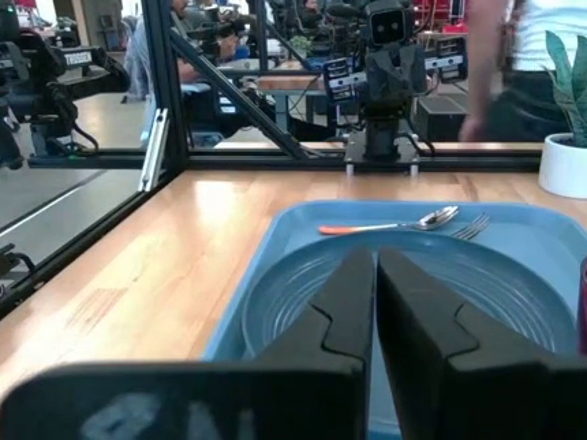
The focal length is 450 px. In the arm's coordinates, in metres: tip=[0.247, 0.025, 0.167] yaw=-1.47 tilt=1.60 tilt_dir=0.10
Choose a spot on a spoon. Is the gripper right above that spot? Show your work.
Spoon: pixel (436, 219)
Where the gripper would land: below the picture
Offset right in the picture ≈ 0.106 m
Offset up in the picture ≈ 0.398 m
Picture right, in the arm's axes = (cos(yaw), sin(yaw)) = (cos(-1.47), sin(-1.47)) = (0.101, -0.995)
Picture up, in the arm's axes = (-sin(yaw), cos(yaw)) = (0.995, 0.101)
Move = offset right × picture right + offset up × picture up = 0.106 × (0.101, -0.995) + 0.398 × (0.995, 0.101) = (0.407, -0.065) m
Goal = tip + move = (0.247, 0.025) + (0.407, -0.065) = (0.654, -0.040) m
Length of the move = √(0.407² + (-0.065)²) = 0.412 m
Lined up (within 0.02 m)? 0.412 ≥ 0.02, so no
